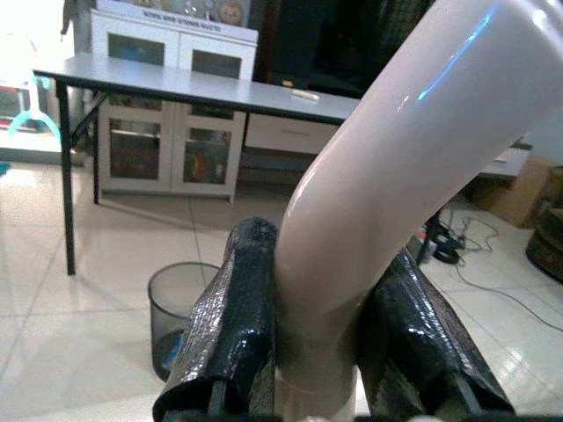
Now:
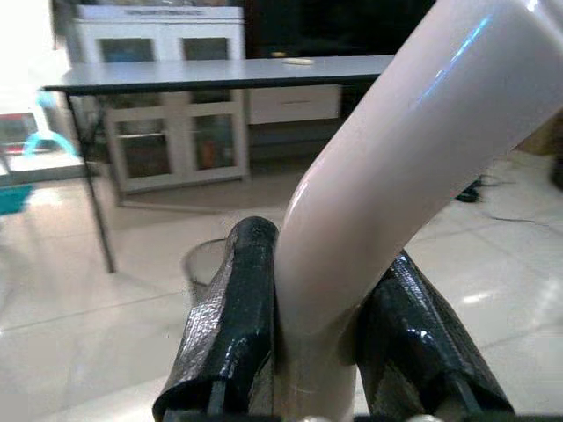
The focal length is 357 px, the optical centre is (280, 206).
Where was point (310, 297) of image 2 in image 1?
moved
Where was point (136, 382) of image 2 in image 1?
[69, 406]
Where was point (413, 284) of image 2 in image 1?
on the gripper
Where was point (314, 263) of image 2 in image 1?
moved
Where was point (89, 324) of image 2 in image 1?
[32, 329]
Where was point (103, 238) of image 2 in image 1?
[69, 237]
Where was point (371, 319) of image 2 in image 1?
on the gripper
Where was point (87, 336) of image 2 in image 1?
[26, 342]
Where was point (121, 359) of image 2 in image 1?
[59, 375]
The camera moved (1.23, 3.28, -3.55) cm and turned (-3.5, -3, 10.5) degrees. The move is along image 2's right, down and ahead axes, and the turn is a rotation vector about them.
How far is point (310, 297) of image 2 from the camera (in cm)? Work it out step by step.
Same point in image 1: it moved, so can't triangulate
Depth ~ 6.5 cm
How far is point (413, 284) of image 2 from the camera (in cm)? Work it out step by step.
Same point in image 1: it moves with the camera, so can't triangulate
Depth ~ 6.2 cm
